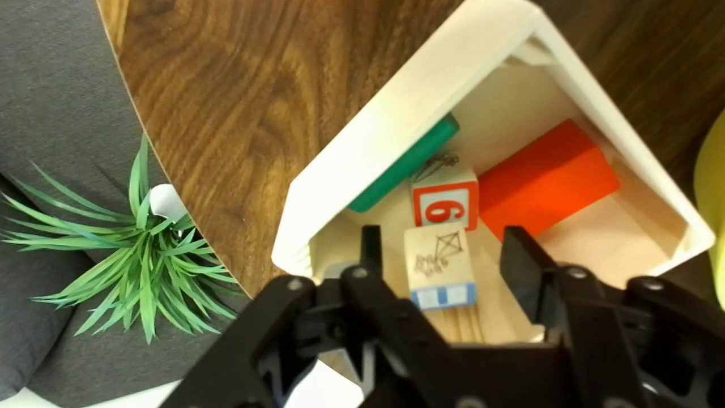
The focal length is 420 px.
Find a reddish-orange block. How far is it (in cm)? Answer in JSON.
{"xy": [555, 177], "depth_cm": 18.3}
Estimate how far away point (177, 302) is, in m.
0.876
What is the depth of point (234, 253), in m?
0.252
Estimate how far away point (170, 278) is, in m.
0.876
